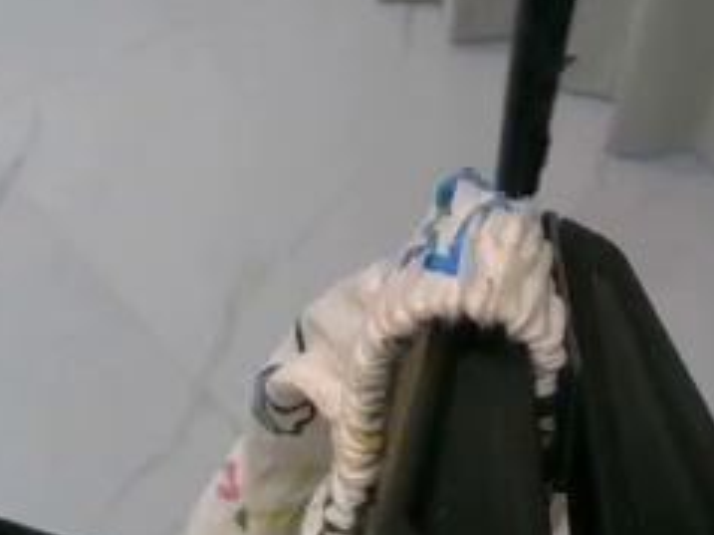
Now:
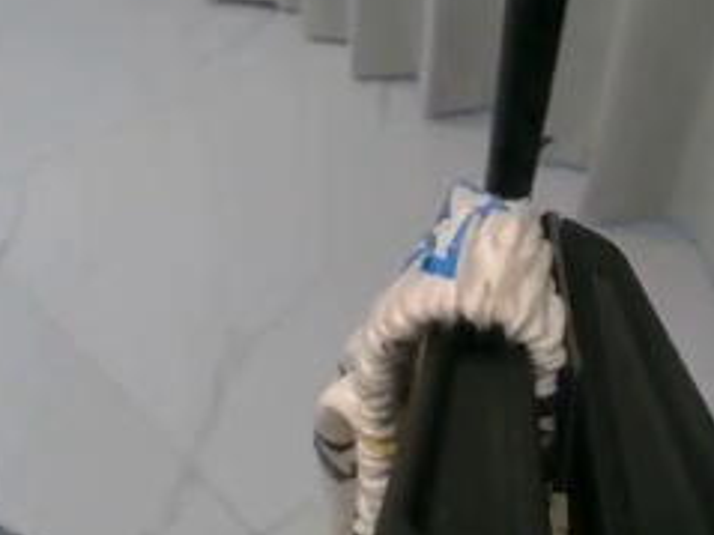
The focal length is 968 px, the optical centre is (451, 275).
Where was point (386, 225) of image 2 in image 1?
[408, 151]
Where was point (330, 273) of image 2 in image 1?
[347, 200]
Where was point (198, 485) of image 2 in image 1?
[209, 409]
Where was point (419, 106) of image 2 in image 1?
[443, 30]
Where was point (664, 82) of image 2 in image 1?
[698, 10]
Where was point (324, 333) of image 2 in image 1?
[339, 260]
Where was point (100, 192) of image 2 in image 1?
[116, 112]
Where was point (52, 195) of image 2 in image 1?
[68, 114]
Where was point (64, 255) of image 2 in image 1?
[79, 175]
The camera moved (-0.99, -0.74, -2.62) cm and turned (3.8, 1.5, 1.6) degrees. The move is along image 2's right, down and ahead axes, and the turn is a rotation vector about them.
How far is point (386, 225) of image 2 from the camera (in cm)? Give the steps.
In image 1: (408, 151)
Lens distortion: small
Corrected for the turn = (408, 151) rotated by (-3.8, -1.5, -1.6) degrees = (380, 217)
Disparity in y = 217 - 225 = -8 px, too small to triangulate
Depth by eye: about 153.7 cm
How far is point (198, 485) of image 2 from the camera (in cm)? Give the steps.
In image 1: (209, 409)
Lens distortion: small
Corrected for the turn = (209, 409) rotated by (-3.8, -1.5, -1.6) degrees = (184, 484)
Disparity in x = 184 - 198 = -14 px
Pixels from centre = 184 - 451 = -267 px
Depth = (focal length * move right - pixels from centre * move ahead) / disparity = (968 * (-0.99) - (-267) * (-2.62)) / (-14) = (-958.32 - 699.54) / (-14) = -1657.86 / (-14) = 118.4 cm
